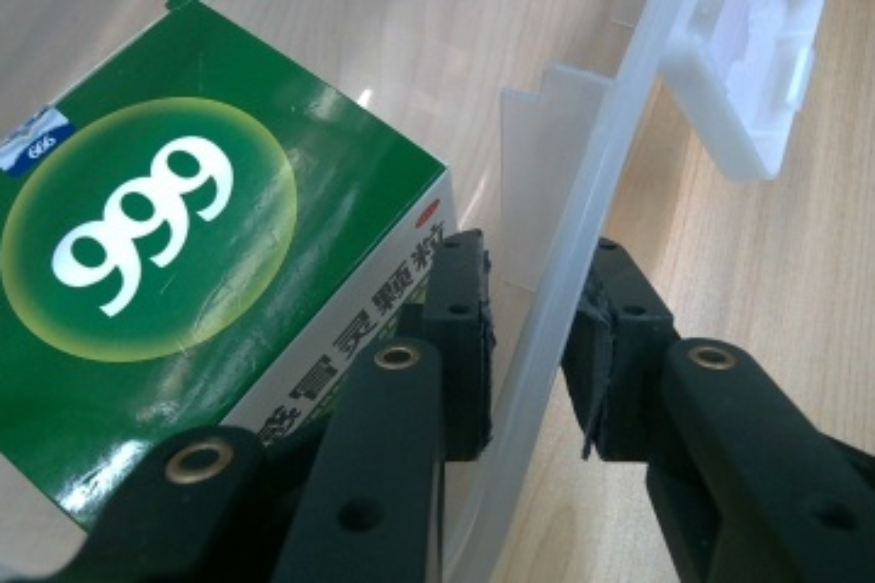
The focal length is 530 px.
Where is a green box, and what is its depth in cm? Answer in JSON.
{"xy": [212, 214], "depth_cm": 9.9}
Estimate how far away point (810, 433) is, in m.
0.060
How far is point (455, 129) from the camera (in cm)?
20.0
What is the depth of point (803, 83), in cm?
13.8
